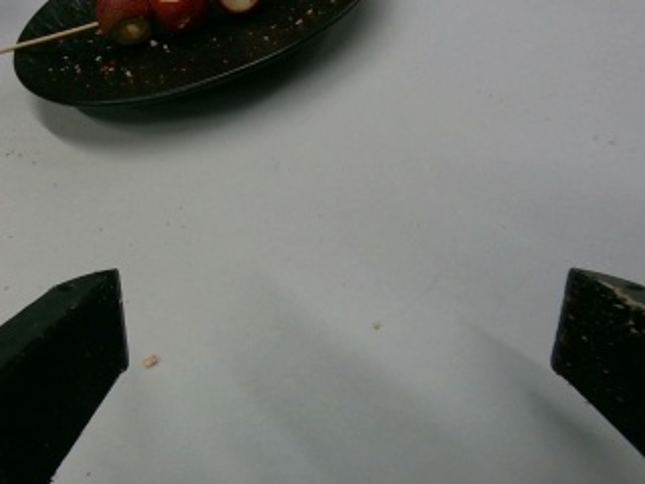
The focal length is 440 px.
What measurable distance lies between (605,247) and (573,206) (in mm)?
16

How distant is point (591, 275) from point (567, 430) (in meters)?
0.04

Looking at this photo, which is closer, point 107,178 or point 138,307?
point 138,307

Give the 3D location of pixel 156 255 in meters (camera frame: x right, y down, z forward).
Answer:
(-0.060, 0.005, 0.155)

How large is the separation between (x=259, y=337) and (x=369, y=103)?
11.1 cm

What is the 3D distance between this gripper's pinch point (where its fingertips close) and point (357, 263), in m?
0.03

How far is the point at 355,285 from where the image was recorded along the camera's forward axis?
0.13 metres

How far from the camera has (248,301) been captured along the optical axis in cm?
13.7

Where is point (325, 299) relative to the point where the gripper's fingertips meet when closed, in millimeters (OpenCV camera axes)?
(-1, 9, 20)

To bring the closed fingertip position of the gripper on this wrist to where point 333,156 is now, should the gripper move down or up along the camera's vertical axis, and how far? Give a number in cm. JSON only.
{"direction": "up", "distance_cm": 4.2}

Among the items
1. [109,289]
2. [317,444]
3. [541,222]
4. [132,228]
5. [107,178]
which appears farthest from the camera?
[107,178]

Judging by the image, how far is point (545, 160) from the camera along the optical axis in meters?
0.15

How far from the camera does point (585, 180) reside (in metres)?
0.14

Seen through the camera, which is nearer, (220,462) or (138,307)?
(220,462)

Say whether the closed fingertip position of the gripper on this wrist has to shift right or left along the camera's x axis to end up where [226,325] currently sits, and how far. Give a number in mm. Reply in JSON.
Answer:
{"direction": "left", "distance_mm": 32}

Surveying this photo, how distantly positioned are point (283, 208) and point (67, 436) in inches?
4.08

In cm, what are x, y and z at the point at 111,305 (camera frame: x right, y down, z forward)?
(-4.2, 1.3, 8.4)

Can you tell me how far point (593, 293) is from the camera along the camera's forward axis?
3.12 inches

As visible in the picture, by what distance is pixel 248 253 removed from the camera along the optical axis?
0.486 feet

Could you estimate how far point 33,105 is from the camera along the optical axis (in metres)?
0.24

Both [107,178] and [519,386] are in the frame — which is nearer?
[519,386]

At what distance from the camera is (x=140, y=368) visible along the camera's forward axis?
12.8 centimetres

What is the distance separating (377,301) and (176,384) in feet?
0.21

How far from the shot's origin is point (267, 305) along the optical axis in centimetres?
13.5

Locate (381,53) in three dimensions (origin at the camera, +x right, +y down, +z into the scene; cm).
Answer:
(2.8, -8.9, 20.7)

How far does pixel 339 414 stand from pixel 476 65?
0.509ft

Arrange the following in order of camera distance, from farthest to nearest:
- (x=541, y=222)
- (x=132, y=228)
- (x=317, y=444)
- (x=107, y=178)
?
(x=107, y=178)
(x=132, y=228)
(x=541, y=222)
(x=317, y=444)
